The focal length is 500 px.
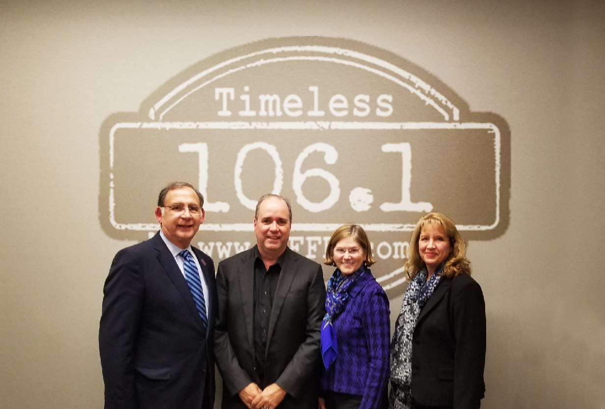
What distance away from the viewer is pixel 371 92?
327cm

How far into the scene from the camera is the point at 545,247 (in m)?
3.22

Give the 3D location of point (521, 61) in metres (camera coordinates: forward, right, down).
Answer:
(3.26, 1.44, -0.94)

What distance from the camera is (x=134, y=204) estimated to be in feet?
10.7

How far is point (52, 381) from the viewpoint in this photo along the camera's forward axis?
3.27 m

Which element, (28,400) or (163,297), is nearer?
(163,297)

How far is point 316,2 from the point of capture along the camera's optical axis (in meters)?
3.29

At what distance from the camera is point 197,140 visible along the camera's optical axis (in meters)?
3.28

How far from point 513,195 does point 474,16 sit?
120 cm

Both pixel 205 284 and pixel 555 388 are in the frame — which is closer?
pixel 205 284

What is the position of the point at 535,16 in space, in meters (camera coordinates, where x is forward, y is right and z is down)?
(3.26, 1.53, -1.23)

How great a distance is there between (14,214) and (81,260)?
54 centimetres

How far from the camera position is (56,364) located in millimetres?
3273

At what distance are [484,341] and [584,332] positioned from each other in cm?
125

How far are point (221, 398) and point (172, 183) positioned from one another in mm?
1423

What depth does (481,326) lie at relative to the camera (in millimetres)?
2379

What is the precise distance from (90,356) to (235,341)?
1.30 m

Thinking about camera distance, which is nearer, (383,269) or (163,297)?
(163,297)

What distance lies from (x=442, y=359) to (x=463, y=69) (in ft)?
6.20

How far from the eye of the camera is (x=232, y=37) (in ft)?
10.8

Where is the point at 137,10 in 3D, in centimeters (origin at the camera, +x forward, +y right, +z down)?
(332, -110, -130)
